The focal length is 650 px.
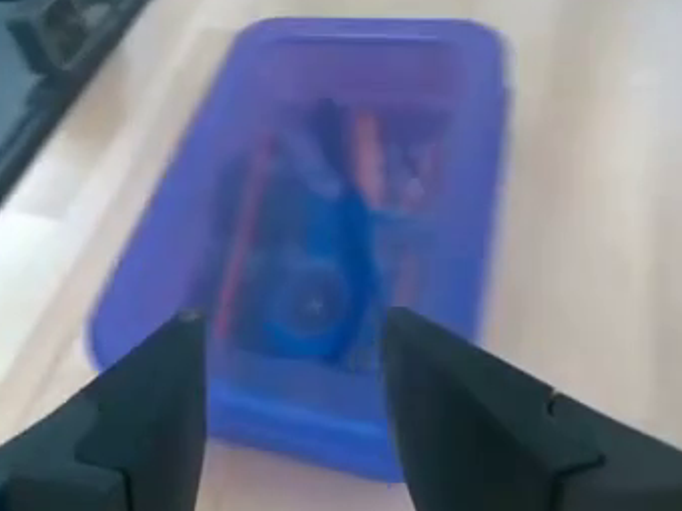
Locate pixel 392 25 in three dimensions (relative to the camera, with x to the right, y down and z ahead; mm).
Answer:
(23, -110, 313)

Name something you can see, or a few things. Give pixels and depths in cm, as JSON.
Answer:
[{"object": "supplies", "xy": [376, 165], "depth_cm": 32.8}, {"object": "blue scissors", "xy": [311, 275], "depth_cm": 29.1}]

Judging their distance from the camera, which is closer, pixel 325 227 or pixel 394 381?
pixel 394 381

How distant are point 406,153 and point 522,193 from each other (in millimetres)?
57

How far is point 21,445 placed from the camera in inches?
2.26

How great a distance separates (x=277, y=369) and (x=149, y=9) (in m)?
0.313

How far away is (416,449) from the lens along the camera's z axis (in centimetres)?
9.4

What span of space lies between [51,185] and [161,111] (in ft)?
0.260

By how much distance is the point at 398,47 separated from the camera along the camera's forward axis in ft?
1.025

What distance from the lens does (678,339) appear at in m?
0.271

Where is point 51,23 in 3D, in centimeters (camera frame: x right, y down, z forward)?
(-17.7, -14.3, 36.9)

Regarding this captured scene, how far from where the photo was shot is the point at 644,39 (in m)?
0.375

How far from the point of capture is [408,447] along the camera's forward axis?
0.318 ft

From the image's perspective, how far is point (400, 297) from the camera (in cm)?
28.1

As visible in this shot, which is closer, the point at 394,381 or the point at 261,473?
the point at 394,381

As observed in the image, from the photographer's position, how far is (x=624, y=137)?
33.4cm

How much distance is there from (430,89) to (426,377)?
0.851ft

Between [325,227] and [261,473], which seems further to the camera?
[325,227]
